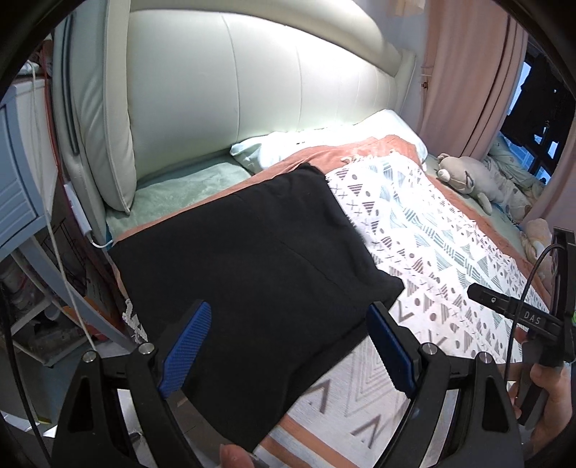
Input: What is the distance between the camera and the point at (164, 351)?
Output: ~6.7 centimeters
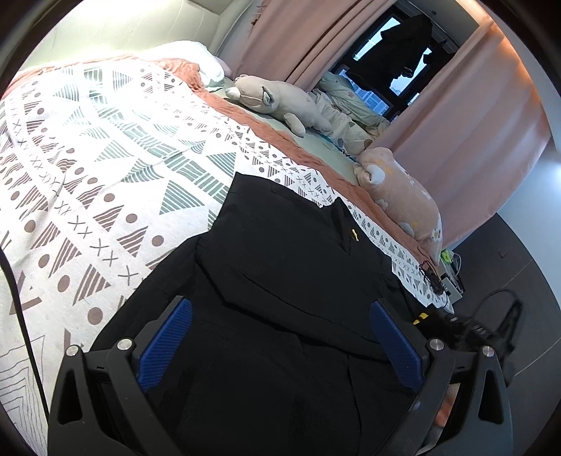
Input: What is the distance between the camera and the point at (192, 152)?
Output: ~38.7 centimeters
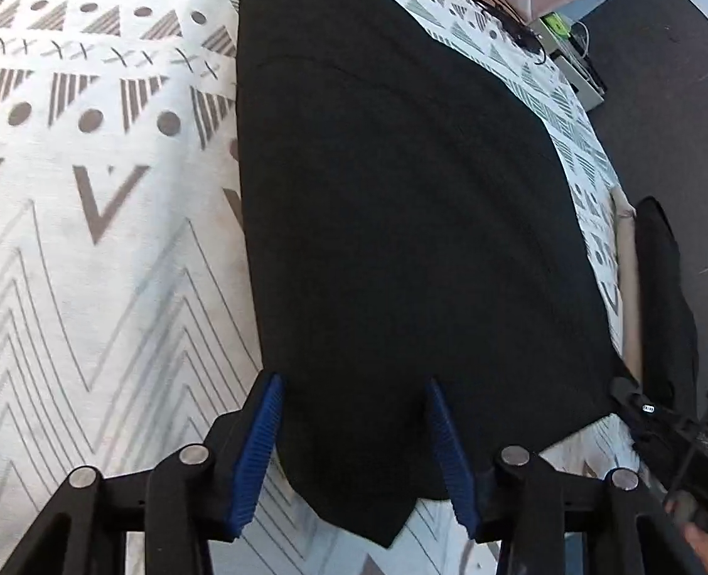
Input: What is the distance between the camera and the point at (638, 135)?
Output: ~129.1 centimeters
